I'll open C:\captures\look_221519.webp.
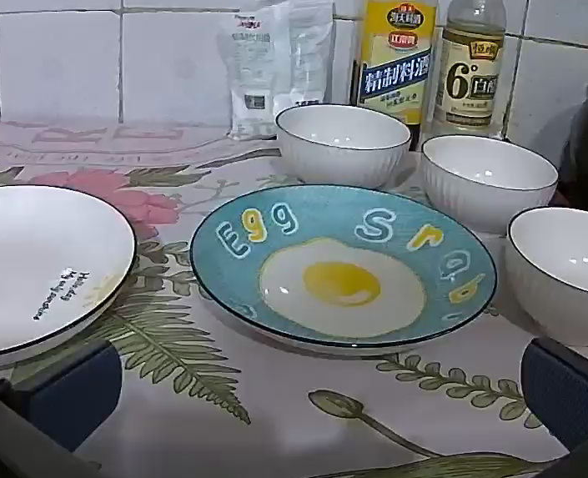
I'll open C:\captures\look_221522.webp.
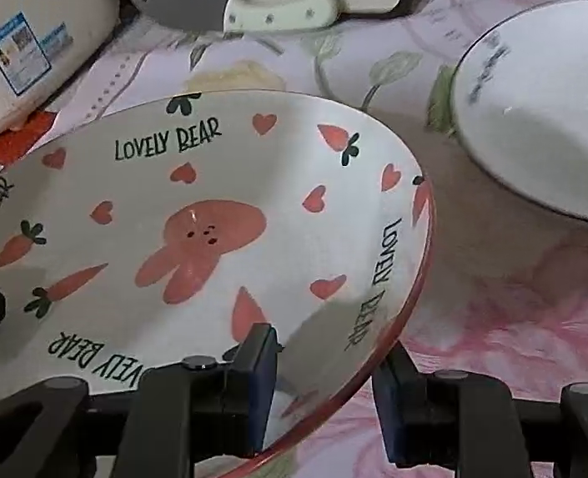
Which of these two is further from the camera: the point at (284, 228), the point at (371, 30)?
The point at (371, 30).
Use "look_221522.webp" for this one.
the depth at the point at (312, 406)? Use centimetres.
Around 12.9 cm.
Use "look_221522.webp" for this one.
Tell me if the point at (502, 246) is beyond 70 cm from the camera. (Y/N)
N.
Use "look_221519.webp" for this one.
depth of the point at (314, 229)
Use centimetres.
Around 47.3 cm.
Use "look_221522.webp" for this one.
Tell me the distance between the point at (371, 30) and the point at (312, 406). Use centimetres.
Around 39.0 cm.
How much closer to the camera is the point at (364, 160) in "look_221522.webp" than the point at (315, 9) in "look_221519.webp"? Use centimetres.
42.4 cm.
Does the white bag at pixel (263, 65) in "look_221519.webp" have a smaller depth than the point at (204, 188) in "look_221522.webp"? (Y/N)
N.
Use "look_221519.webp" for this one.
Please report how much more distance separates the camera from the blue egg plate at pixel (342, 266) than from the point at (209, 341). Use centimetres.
Around 7.5 cm.
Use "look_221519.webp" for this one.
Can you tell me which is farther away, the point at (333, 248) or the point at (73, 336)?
The point at (333, 248).
